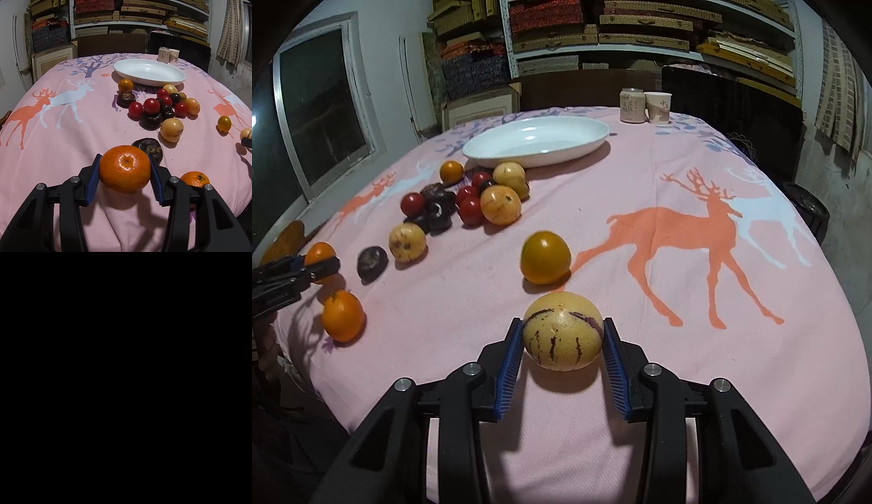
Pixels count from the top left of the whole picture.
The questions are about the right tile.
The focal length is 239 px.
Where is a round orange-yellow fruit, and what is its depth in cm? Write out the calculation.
Pixel: (546, 257)
Opposite edges: (545, 230), (545, 285)
Size in the image = 285 − 230 = 55 px
Real size ≈ 3.8 cm
Depth = focal length × real size ÷ size in the image = 239 × 3.8 ÷ 55 = 16.5 cm
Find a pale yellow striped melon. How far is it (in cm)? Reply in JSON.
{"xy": [562, 336], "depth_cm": 10.1}
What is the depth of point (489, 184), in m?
0.26
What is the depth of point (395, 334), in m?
0.15
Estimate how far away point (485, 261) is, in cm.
20.1
